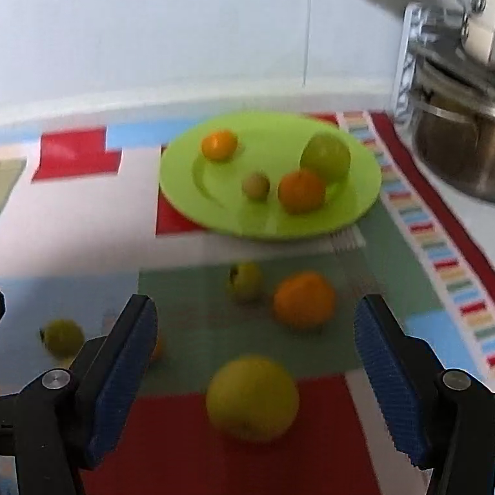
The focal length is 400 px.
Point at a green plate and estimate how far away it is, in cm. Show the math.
Position in the image: (204, 190)
Opposite edges: (161, 166), (380, 185)
Size in the image = √((380 - 161)² + (185 - 166)²) = 220 px
Physical size ≈ 21.7 cm
Distance from the camera = focal length × physical size / size in the image = 400 × 21.7 / 220 = 39.5 cm
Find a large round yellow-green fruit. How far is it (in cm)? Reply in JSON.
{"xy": [251, 397], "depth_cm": 17.9}
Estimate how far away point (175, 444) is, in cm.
19.2
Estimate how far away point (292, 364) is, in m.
0.24
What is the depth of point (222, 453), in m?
0.19
